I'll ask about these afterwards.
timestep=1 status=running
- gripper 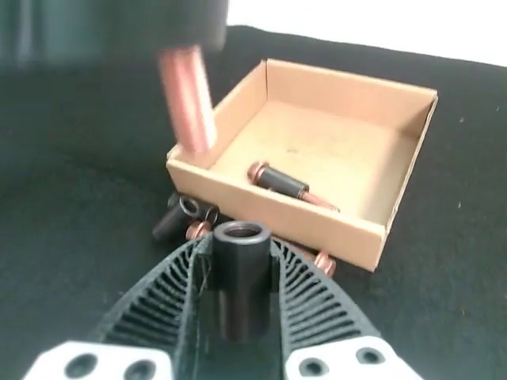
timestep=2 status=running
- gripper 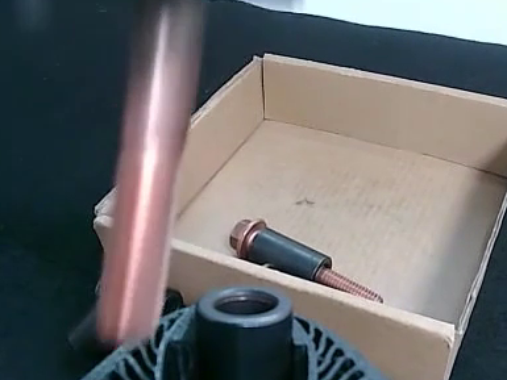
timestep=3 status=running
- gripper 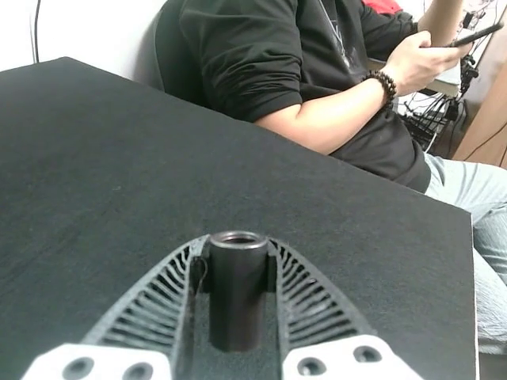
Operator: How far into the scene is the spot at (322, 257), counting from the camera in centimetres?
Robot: 29.1 cm.
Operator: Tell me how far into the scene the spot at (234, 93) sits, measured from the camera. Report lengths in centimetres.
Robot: 49.6 cm.
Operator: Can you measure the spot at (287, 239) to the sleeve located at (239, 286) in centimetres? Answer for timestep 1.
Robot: 12.7 cm.
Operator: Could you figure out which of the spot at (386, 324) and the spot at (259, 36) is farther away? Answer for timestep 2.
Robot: The spot at (259, 36).
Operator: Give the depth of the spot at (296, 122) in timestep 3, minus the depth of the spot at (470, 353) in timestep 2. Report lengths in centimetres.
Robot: 25.8 cm.
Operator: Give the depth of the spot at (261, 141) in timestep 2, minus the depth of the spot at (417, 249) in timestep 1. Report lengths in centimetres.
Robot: 11.4 cm.
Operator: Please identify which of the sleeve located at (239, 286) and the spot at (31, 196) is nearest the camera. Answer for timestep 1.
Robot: The sleeve located at (239, 286).
